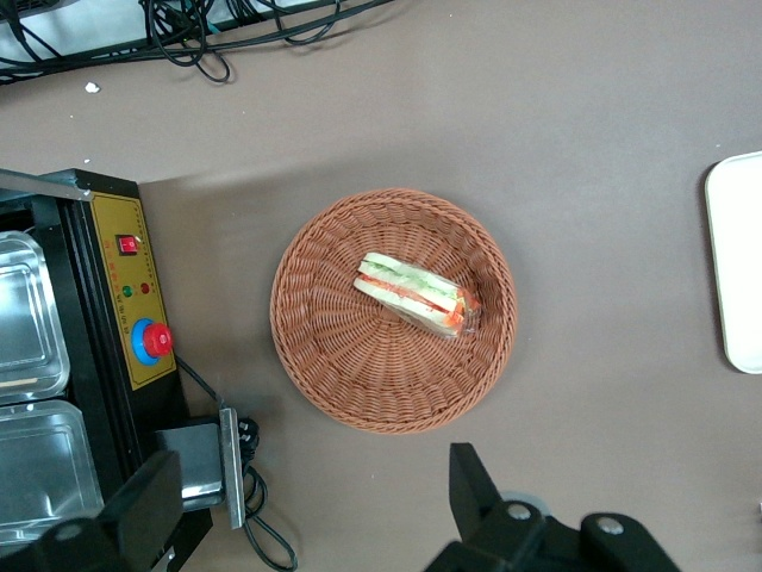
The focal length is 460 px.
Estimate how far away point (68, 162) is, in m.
0.622
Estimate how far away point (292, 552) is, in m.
0.643
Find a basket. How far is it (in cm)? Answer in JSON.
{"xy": [298, 346], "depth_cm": 58.1}
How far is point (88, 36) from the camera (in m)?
0.595
